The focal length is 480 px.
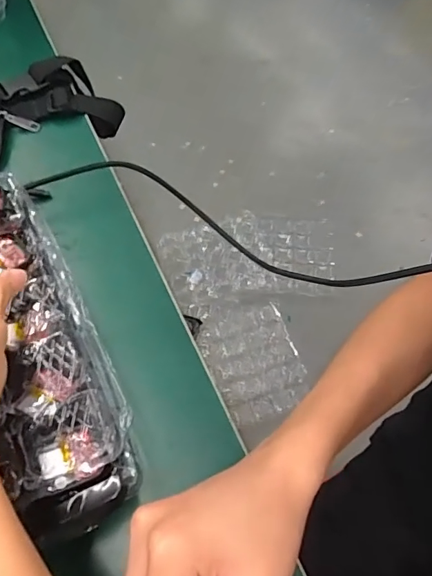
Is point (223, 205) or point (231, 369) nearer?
point (231, 369)

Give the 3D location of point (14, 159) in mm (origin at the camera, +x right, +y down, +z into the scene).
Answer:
(-210, -134, 494)

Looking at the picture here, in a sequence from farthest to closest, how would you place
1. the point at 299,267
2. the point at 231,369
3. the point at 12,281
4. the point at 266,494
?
1. the point at 299,267
2. the point at 231,369
3. the point at 12,281
4. the point at 266,494

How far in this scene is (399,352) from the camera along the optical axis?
37.9cm

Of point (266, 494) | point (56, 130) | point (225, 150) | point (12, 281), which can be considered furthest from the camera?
point (225, 150)

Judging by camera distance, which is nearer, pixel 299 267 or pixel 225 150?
pixel 299 267

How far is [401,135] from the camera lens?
1.407m

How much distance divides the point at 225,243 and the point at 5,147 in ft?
2.667

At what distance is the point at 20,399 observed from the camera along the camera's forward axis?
12.53 inches

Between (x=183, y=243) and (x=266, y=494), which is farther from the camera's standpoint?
(x=183, y=243)

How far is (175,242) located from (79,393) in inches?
38.94

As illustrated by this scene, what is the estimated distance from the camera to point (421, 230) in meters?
1.255

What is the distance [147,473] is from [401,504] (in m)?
0.296

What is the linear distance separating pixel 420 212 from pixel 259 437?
73.8 cm

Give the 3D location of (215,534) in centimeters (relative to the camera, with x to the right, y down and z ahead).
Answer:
(0.0, 12.9, 24.9)

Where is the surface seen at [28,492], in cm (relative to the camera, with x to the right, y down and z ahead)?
(-10.7, 11.7, 27.0)

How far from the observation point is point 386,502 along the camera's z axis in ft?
1.600

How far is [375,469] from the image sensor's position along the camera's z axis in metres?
0.497

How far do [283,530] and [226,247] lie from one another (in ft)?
3.394

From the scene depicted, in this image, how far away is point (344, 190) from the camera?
4.417ft

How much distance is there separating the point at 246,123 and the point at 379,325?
3.956 feet

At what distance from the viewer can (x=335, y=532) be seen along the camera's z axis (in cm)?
47.8

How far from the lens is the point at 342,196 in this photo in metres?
1.338
